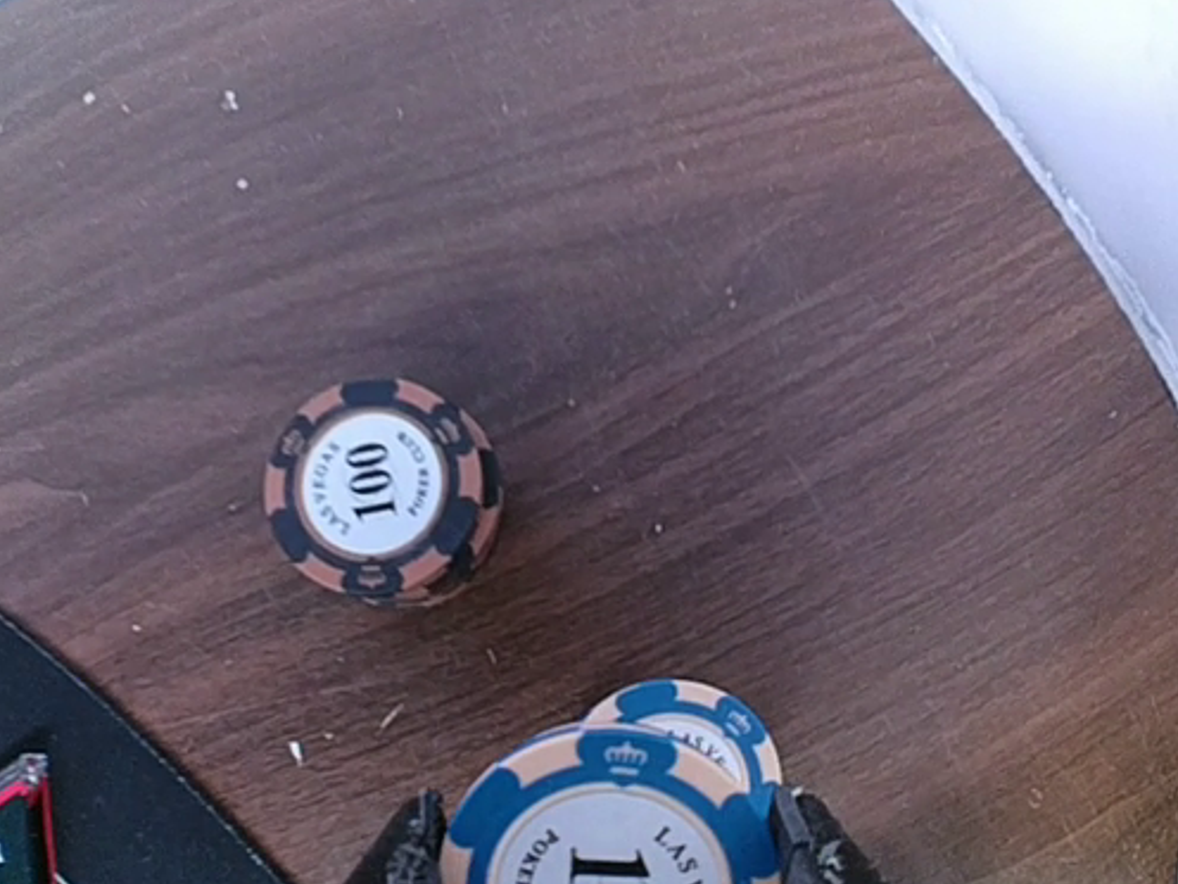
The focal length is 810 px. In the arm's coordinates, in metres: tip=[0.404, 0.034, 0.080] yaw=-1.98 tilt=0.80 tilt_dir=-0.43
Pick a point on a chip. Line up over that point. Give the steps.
Chip: pixel (606, 851)
Where the gripper would land: (613, 837)
Offset right in the picture: about -0.001 m
Offset up in the picture: about 0.000 m
Picture right, in the arm's axes = (cos(yaw), sin(yaw)) = (cos(-1.98), sin(-1.98)) = (-0.398, -0.917)
Picture up, in the arm's axes = (-sin(yaw), cos(yaw)) = (0.917, -0.398)
Move = offset right * picture right + offset up * picture up = -0.001 * (-0.398, -0.917) + 0.000 * (0.917, -0.398) = (0.000, 0.001) m
Goal = tip + move = (0.404, 0.034) + (0.000, 0.001) = (0.404, 0.035) m
Distance to move = sqrt(0.000^2 + 0.001^2) = 0.001 m
Already lined up (within 0.02 m)? 0.001 < 0.02, so yes
